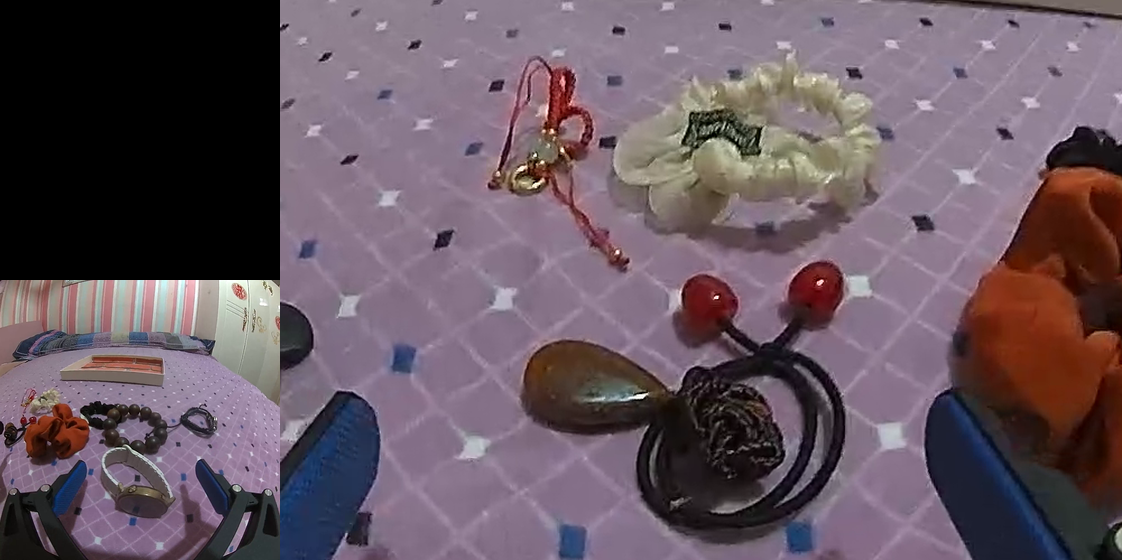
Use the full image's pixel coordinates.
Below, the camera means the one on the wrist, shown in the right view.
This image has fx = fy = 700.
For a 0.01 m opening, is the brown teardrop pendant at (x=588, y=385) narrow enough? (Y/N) N
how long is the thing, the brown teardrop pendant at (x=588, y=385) around 0.04 m
